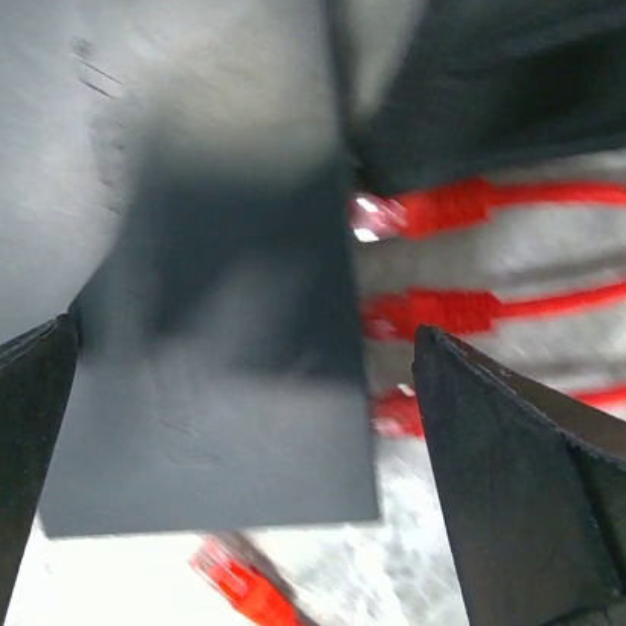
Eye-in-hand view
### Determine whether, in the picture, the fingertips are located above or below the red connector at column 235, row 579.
Above

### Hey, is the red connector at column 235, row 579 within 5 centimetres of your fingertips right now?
No

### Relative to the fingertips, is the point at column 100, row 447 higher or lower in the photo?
Lower

